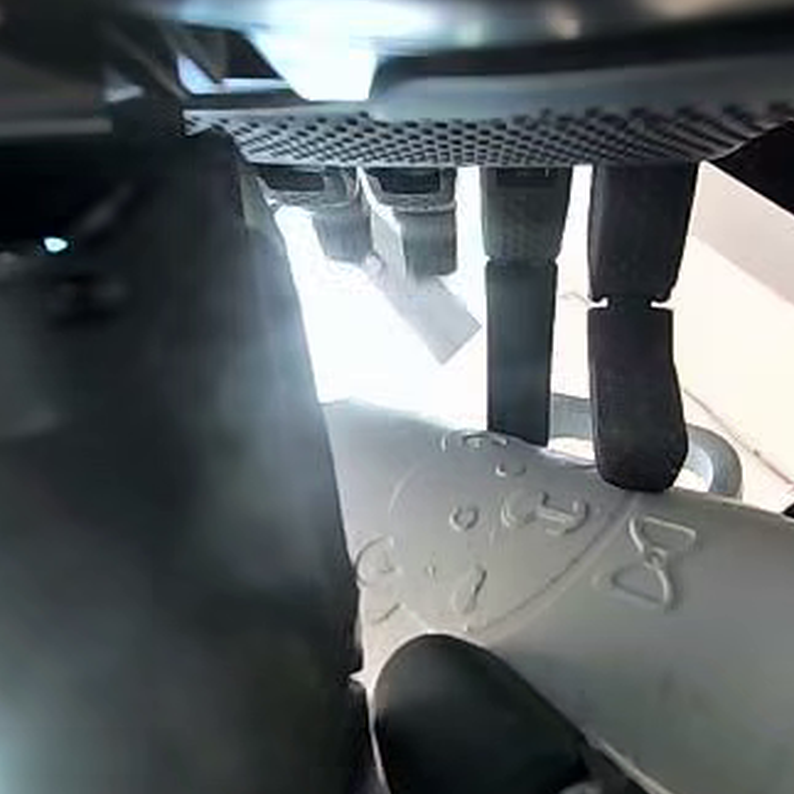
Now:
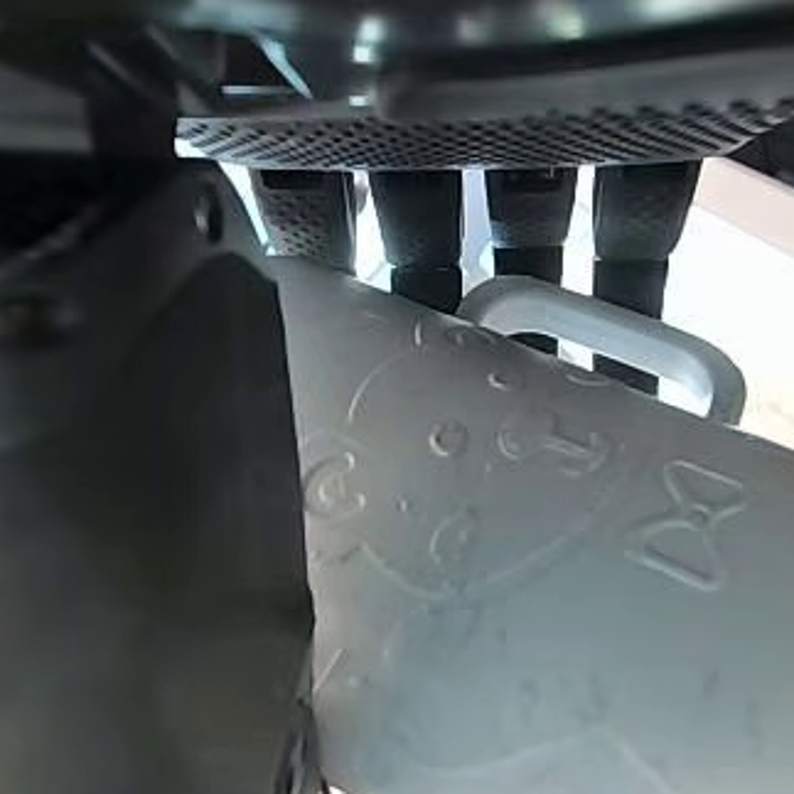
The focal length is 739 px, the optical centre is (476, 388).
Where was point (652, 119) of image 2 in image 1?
on the gripper
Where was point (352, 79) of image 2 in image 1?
on the gripper
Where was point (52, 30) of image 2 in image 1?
on the gripper
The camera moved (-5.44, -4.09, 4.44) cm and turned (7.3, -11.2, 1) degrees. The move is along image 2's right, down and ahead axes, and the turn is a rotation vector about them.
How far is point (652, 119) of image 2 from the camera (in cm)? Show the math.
In image 1: it moves with the camera, so can't triangulate
Estimated depth ≈ 7.4 cm
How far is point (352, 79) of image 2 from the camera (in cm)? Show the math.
In image 1: it moves with the camera, so can't triangulate
Estimated depth ≈ 5.4 cm
